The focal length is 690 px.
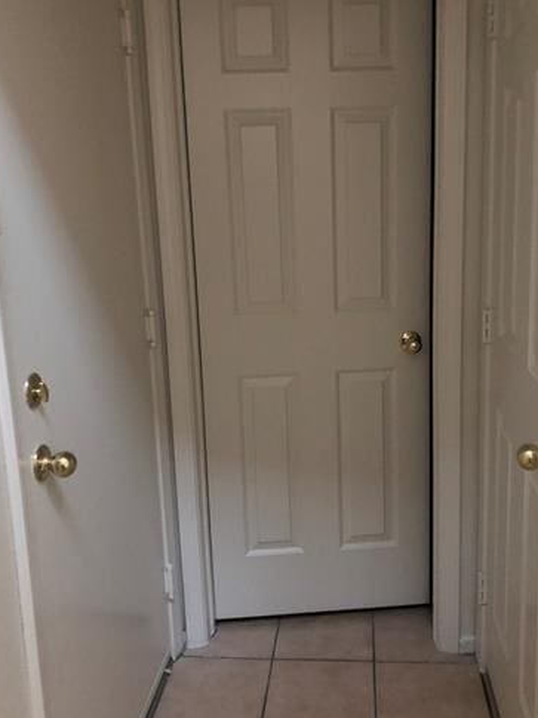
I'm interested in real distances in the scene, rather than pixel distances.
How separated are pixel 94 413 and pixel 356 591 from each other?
119cm

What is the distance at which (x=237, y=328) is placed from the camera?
6.83 ft

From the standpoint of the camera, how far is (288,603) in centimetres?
232

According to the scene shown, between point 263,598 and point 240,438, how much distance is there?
22.0 inches

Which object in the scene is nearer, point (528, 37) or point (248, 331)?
point (528, 37)

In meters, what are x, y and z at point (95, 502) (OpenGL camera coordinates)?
(-0.38, -0.32, -1.57)

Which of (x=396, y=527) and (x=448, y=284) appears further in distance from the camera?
(x=396, y=527)

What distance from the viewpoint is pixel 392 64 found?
6.18 ft

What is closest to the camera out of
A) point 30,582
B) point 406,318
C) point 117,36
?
point 30,582

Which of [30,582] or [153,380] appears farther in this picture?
[153,380]

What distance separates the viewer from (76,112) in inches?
57.1

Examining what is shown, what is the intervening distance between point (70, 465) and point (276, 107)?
114 cm

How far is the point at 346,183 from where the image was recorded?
1.96 meters

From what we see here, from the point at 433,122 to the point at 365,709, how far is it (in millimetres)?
1623

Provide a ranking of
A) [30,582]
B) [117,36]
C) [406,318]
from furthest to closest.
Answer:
1. [406,318]
2. [117,36]
3. [30,582]

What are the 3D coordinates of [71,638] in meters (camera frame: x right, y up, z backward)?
(-0.40, -0.56, -1.44)

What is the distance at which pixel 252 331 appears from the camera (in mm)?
2082

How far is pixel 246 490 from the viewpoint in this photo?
2209 millimetres

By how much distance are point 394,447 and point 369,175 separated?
0.84 meters

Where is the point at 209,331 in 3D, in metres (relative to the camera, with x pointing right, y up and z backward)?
(-0.18, 0.08, -2.08)

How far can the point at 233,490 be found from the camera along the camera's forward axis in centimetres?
221

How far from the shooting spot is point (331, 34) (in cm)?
187

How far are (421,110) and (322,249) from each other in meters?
0.48
